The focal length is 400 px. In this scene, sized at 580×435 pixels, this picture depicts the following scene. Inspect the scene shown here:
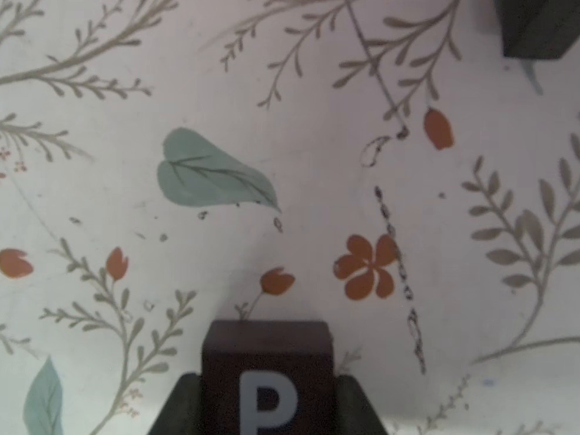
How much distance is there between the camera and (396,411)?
109 mm

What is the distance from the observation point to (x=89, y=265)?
0.10m

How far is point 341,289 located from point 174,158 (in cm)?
5.3

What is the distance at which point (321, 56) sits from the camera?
0.10m

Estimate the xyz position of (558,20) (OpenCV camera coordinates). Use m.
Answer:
(0.054, -0.037, 0.080)

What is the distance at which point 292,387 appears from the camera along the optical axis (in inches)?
3.61

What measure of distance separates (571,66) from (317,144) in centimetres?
6.4

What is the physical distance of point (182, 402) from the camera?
0.09 meters

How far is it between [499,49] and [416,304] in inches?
2.47

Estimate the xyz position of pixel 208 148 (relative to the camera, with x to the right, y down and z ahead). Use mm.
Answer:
(-21, -17, 99)

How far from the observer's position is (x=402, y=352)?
0.11 metres

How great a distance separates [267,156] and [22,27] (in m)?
0.07

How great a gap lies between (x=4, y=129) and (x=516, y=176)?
131mm

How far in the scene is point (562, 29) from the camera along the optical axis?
0.269ft

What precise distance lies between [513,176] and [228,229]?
0.07 metres

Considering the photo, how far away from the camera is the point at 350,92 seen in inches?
3.86

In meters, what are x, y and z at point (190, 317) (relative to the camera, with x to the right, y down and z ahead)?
(-0.026, 0.024, 0.105)

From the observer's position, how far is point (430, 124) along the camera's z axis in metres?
0.10
